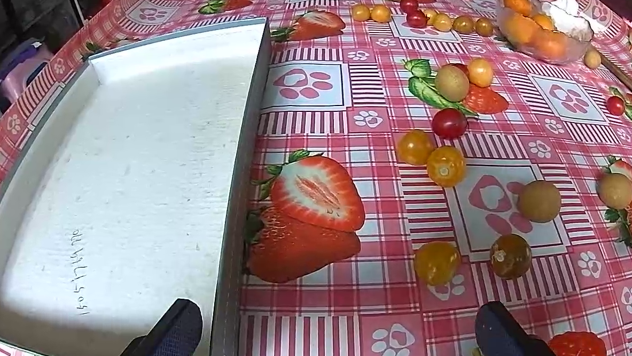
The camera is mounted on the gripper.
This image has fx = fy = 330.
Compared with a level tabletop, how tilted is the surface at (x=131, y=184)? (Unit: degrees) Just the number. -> 1
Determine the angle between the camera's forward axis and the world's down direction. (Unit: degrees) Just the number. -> 40
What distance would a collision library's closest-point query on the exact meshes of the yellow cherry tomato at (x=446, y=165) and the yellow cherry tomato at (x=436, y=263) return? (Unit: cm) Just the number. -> 4.3
